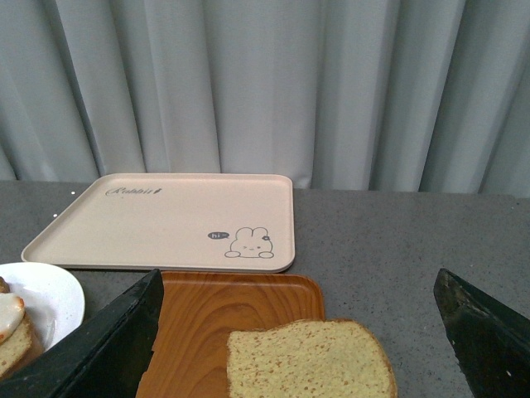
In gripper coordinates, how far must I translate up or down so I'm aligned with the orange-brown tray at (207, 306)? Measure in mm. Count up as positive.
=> -230
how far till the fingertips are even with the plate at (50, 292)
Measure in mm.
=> 201
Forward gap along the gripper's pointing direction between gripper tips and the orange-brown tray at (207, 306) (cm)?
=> 19.9
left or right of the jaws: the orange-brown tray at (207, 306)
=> left
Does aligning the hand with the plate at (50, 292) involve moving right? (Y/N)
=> N
